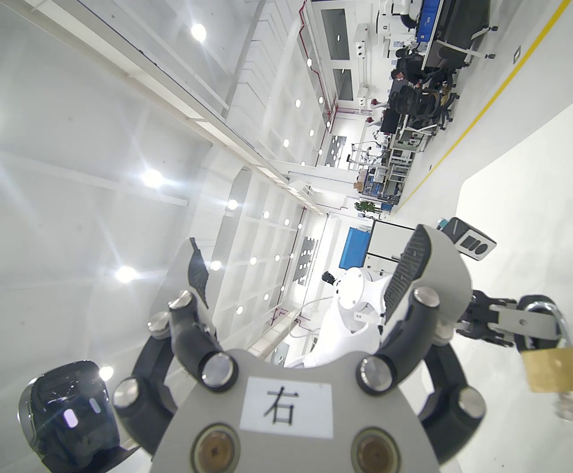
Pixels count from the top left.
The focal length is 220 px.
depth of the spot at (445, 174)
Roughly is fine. 324 centimetres
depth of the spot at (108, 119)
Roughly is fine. 322 centimetres
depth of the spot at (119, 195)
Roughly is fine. 365 centimetres
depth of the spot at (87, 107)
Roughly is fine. 297 centimetres
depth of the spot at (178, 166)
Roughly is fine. 435 centimetres
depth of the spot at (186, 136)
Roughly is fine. 436 centimetres
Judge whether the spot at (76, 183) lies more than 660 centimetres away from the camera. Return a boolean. false
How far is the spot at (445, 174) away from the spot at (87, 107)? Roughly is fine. 561 centimetres
